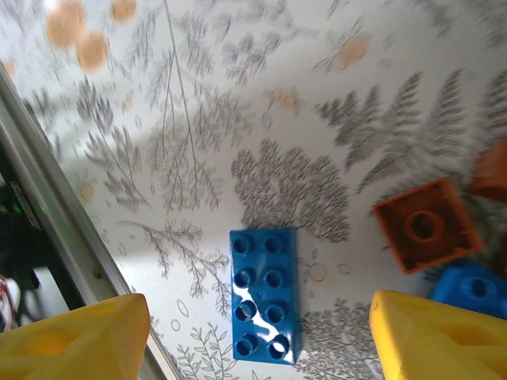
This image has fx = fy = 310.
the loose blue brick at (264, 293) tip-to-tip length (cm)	6.3
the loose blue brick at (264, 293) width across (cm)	3.3
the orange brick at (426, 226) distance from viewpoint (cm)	13.0
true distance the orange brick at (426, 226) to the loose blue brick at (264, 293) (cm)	7.8
